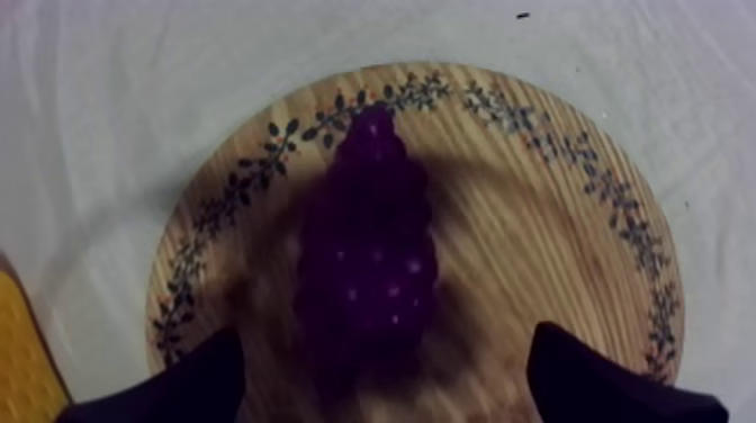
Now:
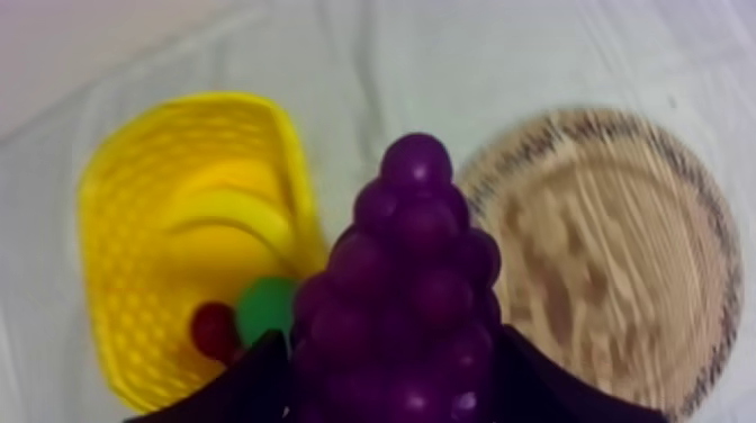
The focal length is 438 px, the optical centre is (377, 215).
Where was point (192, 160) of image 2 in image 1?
out of view
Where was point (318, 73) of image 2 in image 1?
[17, 177]
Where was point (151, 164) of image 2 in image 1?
out of view
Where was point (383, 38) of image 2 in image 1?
[63, 105]
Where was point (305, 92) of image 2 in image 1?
[12, 206]
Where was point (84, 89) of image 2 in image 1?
out of view
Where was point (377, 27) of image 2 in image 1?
[57, 90]
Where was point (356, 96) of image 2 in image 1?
[50, 198]
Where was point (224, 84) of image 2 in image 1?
out of view
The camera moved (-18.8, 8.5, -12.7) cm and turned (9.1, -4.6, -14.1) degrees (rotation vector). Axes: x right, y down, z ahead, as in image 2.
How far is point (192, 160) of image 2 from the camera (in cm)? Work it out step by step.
In image 1: out of view, so can't triangulate
Estimated depth ~ 35.3 cm
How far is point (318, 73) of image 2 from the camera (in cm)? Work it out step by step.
In image 1: (17, 177)
Lens distortion: too large to triangulate
Estimated depth ~ 40.2 cm
